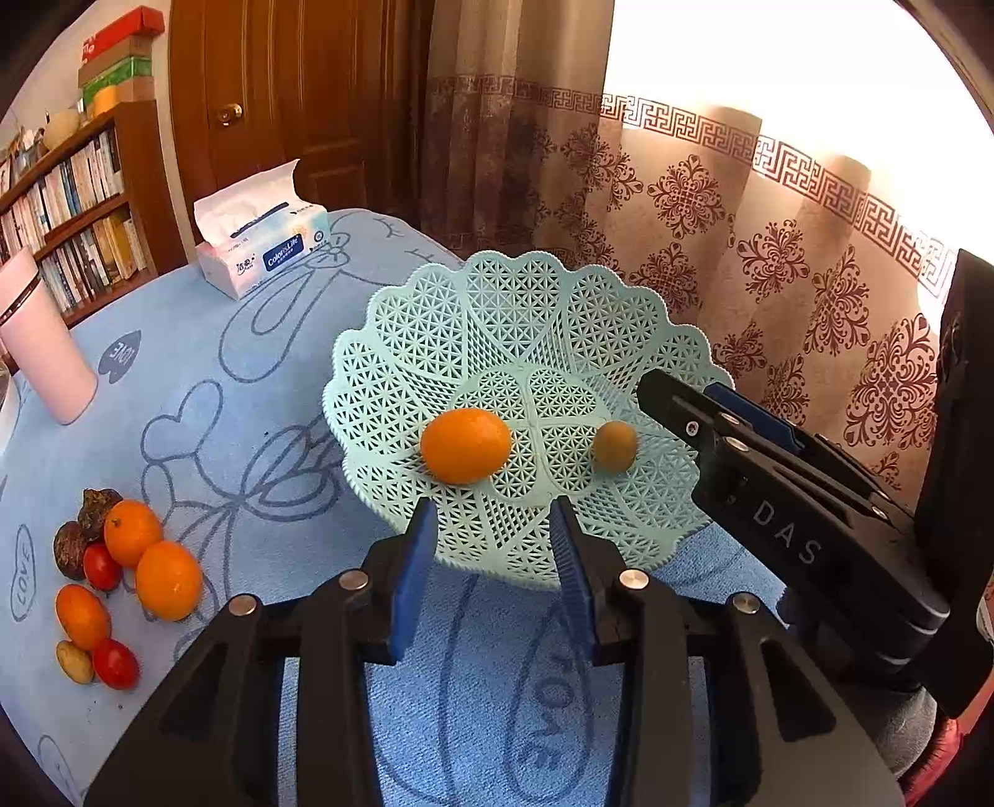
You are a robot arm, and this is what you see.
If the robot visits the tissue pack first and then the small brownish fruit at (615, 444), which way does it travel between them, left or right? right
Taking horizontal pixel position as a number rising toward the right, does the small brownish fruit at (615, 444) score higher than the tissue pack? yes
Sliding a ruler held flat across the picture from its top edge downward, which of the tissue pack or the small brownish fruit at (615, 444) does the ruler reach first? the tissue pack
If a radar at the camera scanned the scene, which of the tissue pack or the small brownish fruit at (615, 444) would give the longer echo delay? the tissue pack
